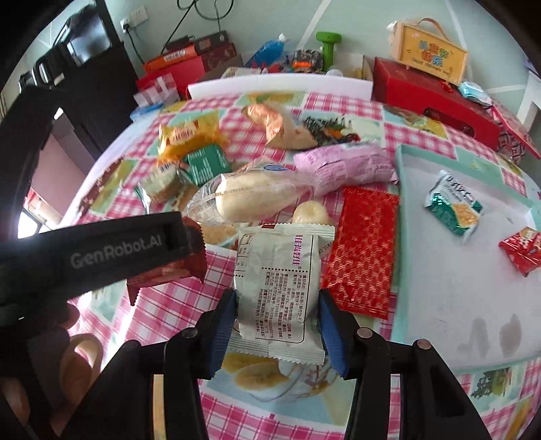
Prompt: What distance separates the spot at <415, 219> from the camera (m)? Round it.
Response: Maybe 0.17 meters.

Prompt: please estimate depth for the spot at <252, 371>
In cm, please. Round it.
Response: It's roughly 14 centimeters from the lens.

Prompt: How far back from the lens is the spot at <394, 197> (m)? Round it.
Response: About 0.18 meters from the camera.

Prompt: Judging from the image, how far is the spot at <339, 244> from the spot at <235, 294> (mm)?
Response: roughly 97 millimeters

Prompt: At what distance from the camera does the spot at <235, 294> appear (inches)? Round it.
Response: About 4 inches.

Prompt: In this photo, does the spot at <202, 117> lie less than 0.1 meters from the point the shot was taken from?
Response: Nope

